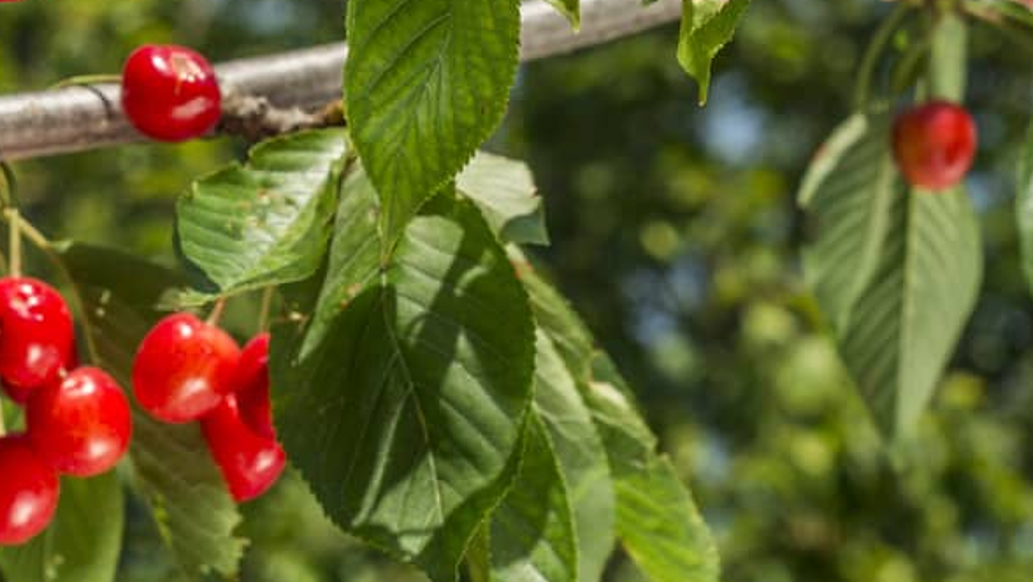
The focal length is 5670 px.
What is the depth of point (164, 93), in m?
1.172
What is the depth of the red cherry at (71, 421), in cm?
118.9
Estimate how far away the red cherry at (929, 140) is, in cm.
141.2
